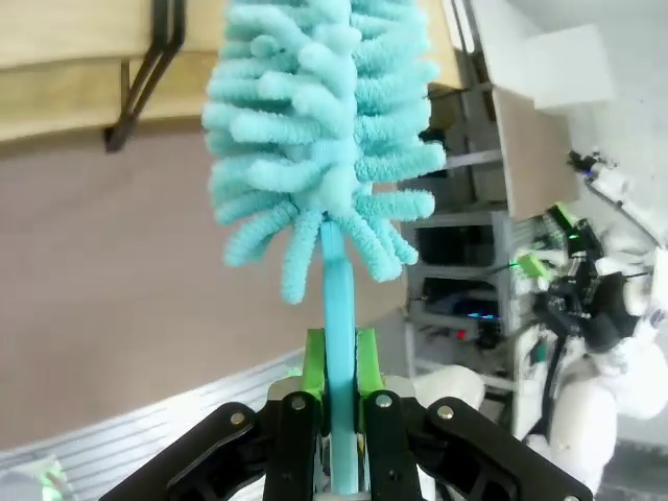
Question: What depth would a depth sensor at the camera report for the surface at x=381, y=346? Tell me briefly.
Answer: Depth: 217 centimetres.

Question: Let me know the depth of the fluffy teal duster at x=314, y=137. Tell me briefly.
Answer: Maybe 11 centimetres.

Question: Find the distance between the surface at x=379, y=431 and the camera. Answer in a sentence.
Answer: The depth is 10 centimetres.

